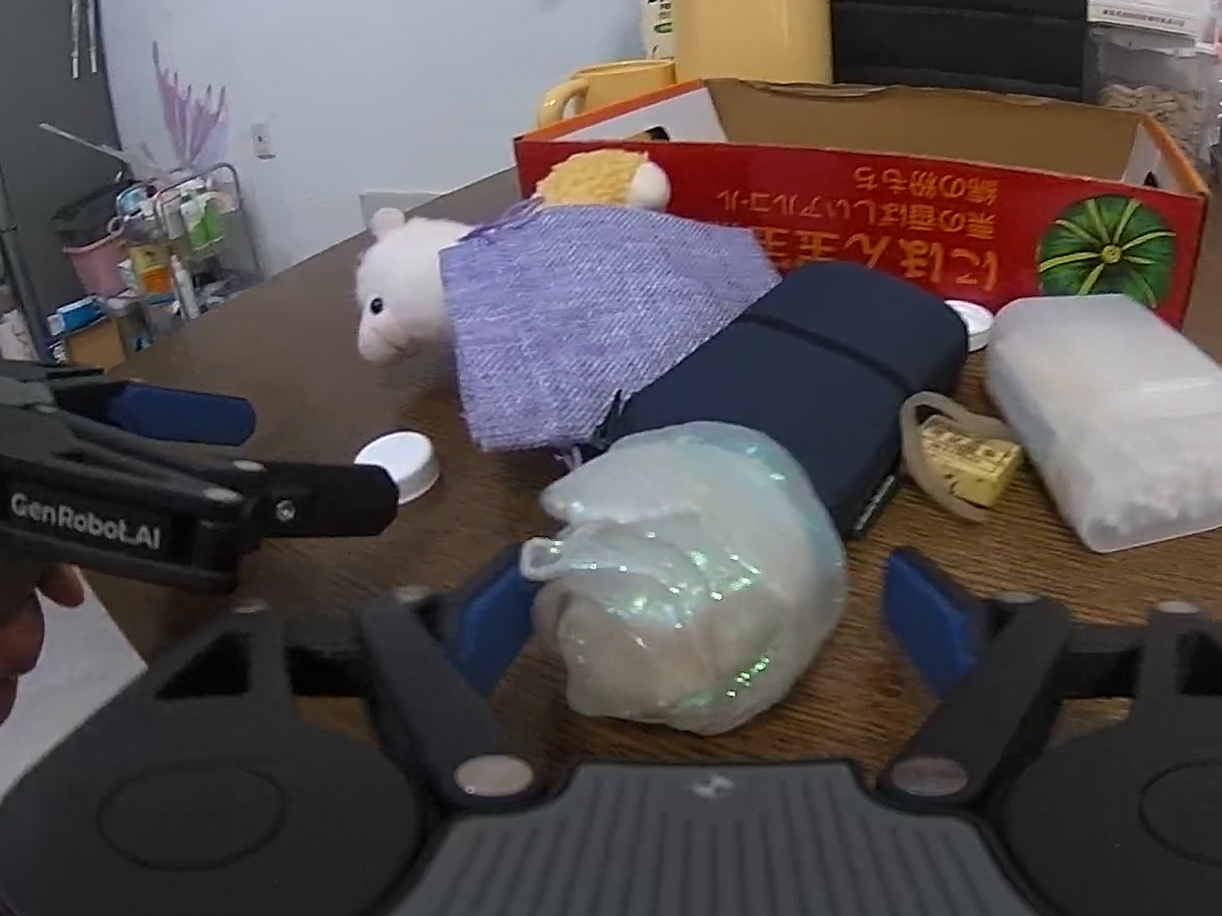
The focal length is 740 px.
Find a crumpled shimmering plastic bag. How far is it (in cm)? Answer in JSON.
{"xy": [695, 582], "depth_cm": 11.9}
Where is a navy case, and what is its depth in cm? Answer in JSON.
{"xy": [804, 363], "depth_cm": 21.6}
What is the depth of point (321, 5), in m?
1.122
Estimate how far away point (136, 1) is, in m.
1.472
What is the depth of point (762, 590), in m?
0.121
